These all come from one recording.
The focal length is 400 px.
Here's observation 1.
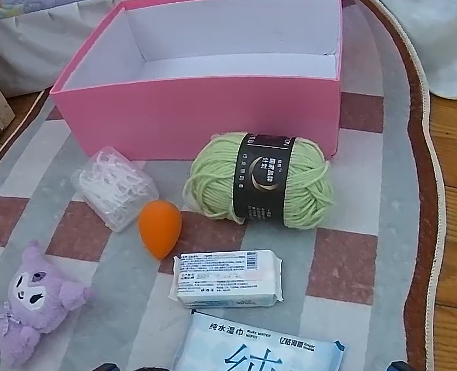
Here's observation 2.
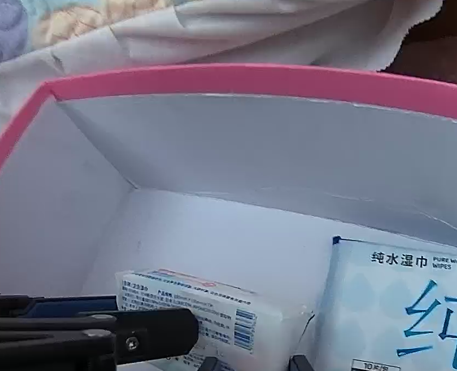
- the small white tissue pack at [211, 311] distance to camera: 13.8 centimeters
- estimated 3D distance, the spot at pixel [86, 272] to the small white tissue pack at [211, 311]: 15.1 centimeters
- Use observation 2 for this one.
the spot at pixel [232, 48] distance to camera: 23.5 centimeters
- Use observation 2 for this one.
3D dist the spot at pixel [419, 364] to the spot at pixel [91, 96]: 20.8 centimeters
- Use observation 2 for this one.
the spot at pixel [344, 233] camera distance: 21.4 centimeters
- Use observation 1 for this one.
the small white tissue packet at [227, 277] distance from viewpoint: 31.9 centimeters
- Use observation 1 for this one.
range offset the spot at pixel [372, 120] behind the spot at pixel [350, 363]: 17.2 centimeters
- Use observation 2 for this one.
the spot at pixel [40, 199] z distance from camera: 22.3 centimeters
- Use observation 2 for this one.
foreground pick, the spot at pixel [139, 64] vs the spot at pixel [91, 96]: the spot at pixel [91, 96]
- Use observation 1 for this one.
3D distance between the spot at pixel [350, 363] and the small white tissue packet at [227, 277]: 11.9 centimeters
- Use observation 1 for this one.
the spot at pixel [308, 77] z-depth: 32.9 centimeters
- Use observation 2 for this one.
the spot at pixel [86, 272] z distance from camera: 25.9 centimeters
